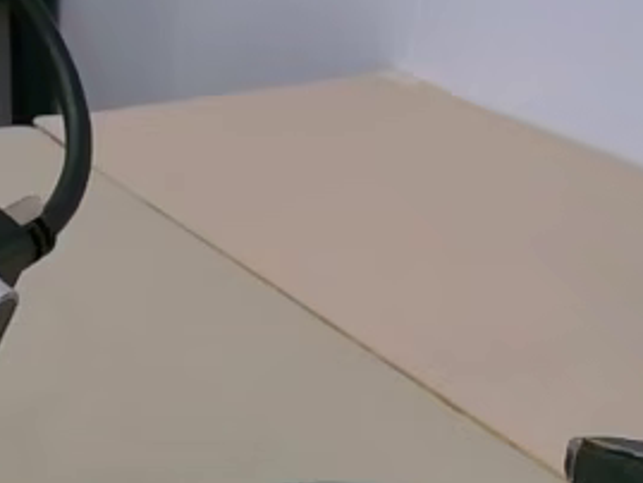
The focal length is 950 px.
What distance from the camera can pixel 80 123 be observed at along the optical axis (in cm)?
18.8

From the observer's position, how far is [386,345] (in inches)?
19.09

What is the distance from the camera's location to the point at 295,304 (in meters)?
0.512

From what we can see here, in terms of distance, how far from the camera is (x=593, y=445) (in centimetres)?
10.1

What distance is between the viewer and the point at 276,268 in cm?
55.1

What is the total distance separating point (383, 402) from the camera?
0.434 meters
